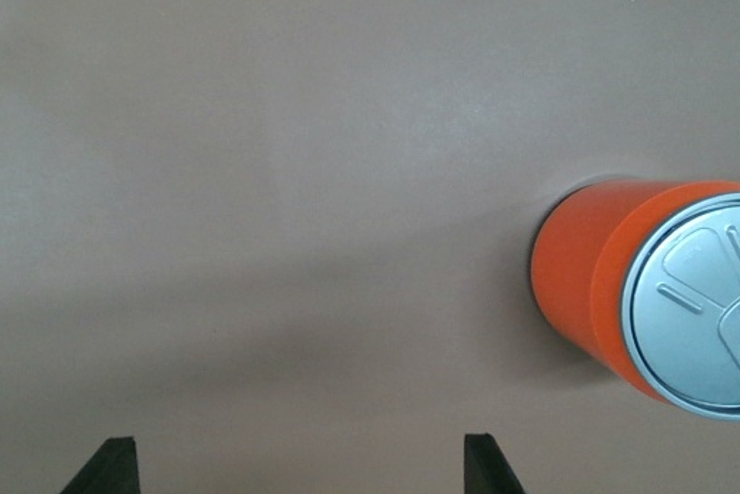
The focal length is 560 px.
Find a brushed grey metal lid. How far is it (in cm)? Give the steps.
Location: (709, 288)
Edges: (707, 199), (707, 414)
Apparent size = 414 - 199 = 215 px
Physical size ~ 15.9 cm
Distance = focal length * physical size / apparent size = 560 * 15.9 / 215 = 41.4 cm
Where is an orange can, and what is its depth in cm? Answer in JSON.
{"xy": [660, 275], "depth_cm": 39.3}
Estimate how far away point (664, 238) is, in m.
0.39
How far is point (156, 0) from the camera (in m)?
0.59
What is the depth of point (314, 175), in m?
0.60
